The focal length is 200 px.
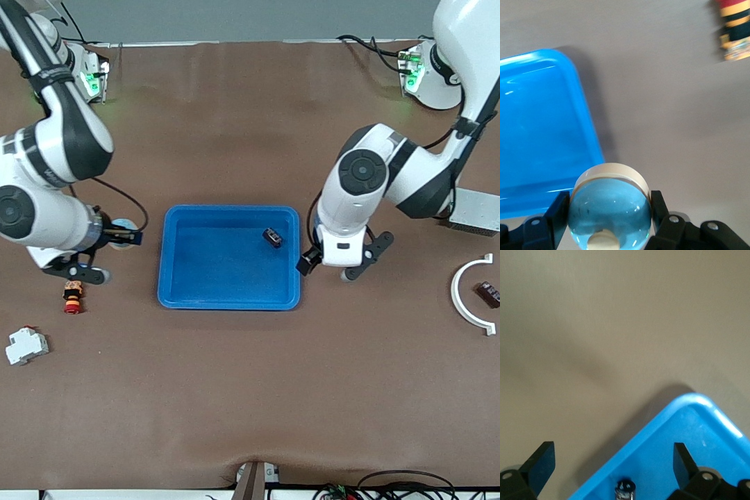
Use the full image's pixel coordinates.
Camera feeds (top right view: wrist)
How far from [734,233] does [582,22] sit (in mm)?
269

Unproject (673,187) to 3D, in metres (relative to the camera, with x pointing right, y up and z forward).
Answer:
(0.087, -0.113, 0.362)

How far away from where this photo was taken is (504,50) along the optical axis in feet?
0.903

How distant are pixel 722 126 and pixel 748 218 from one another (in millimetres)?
214

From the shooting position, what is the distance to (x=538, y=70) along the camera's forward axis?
282 mm

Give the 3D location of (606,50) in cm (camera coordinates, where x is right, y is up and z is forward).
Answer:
(-2.5, 10.0, 27.2)

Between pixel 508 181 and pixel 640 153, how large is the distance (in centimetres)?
25.0

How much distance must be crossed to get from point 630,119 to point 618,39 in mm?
115

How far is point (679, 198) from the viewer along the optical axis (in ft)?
1.222

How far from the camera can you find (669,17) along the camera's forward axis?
0.253 m

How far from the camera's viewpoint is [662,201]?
137mm

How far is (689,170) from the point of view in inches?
13.66

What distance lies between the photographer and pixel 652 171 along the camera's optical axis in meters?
0.350

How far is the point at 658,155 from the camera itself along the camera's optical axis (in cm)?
33.6

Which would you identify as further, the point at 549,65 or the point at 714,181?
the point at 714,181

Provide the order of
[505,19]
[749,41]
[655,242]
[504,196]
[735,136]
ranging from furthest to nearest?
1. [504,196]
2. [735,136]
3. [505,19]
4. [749,41]
5. [655,242]

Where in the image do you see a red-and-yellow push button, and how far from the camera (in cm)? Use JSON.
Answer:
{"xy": [739, 26], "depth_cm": 23.1}

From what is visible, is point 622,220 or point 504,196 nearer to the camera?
point 622,220

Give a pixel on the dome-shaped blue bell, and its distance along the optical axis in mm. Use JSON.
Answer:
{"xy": [609, 208], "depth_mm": 127}
